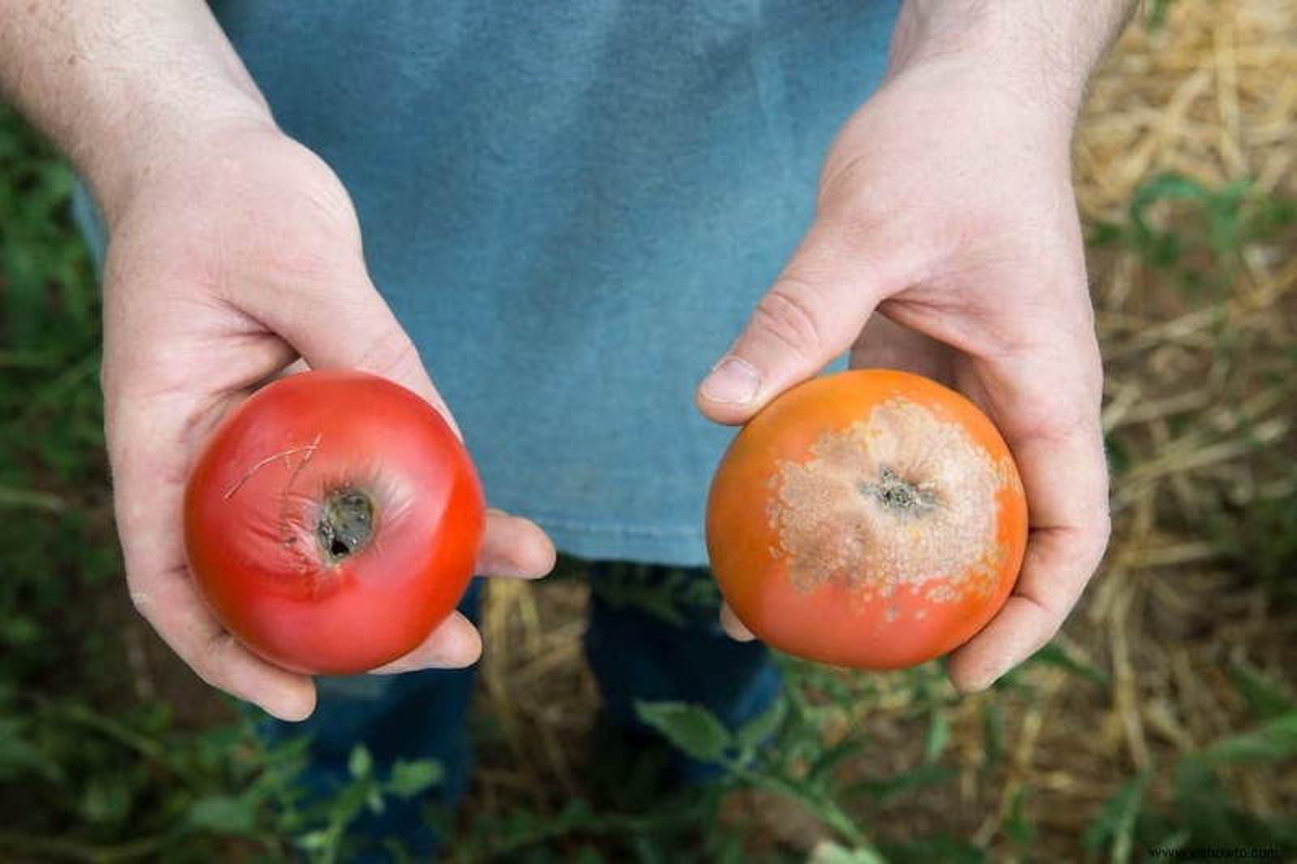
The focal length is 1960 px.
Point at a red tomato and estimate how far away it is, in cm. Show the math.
Position in the image: (866, 519)
Edges: (707, 538), (1025, 503)
Span in pixels = sqrt((1025 - 707)**2 + (538 - 503)**2) = 320 px
True span ~ 8.2 cm
Distance from the camera = focal length * true span / span in pixels = 1960 * 8.2 / 320 = 50.2 cm
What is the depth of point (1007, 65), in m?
0.549
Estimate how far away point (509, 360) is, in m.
0.643
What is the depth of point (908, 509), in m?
0.497
